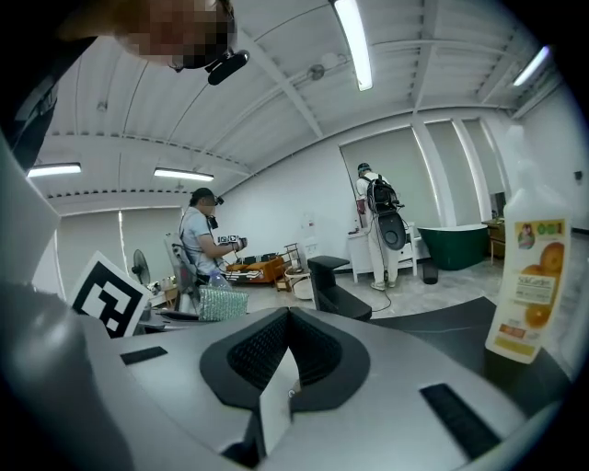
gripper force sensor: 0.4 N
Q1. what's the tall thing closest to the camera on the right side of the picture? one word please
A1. bottle

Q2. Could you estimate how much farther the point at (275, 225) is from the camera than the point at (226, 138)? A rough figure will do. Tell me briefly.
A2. The point at (275, 225) is farther by 1.1m.

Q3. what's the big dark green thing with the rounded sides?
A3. it looks like a bathtub.

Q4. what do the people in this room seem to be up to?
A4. they seem to be recording demonstrations with wearable gear and a gripper.

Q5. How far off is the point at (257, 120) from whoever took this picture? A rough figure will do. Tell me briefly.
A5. Looks like 1.7m.

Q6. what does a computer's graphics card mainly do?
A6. renders images for the screen

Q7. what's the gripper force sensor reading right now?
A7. 0.4 N

